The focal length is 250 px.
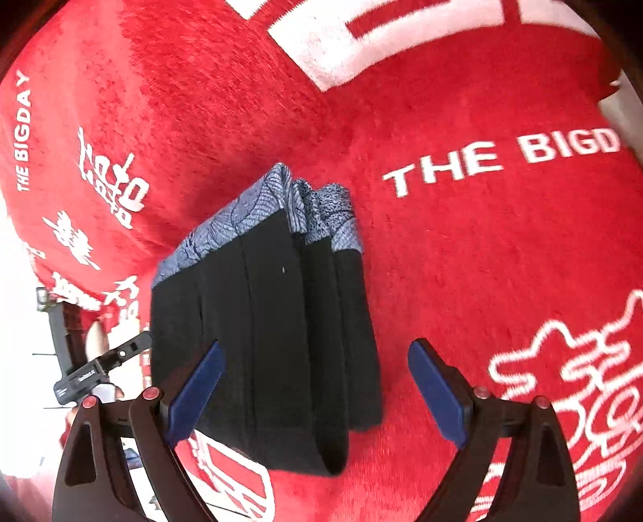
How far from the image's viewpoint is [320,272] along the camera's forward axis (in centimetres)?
15.9

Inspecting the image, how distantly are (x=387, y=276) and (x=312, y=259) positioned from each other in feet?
0.172

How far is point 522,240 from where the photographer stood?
0.362 feet

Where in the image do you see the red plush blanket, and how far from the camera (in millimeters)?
(461, 249), 135 millimeters

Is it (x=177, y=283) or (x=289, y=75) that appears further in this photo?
(x=177, y=283)

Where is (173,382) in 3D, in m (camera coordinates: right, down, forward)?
(-0.053, 0.040, 0.073)

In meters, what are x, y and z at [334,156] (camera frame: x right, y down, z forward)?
(0.017, -0.106, 0.206)

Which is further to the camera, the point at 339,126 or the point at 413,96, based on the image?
the point at 339,126

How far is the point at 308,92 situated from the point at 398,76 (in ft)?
0.226

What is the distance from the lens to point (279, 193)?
16.2 cm

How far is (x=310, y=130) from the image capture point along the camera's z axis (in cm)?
18.5

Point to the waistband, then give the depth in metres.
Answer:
(261, 209), 0.169 metres

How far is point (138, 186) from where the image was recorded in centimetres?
22.5

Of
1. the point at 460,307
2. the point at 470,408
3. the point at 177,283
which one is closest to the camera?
the point at 470,408

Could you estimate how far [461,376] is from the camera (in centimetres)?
7.6

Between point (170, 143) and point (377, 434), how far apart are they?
295mm

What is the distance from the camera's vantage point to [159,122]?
15.4 cm

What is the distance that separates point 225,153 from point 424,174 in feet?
0.575

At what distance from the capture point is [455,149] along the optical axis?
0.467 feet
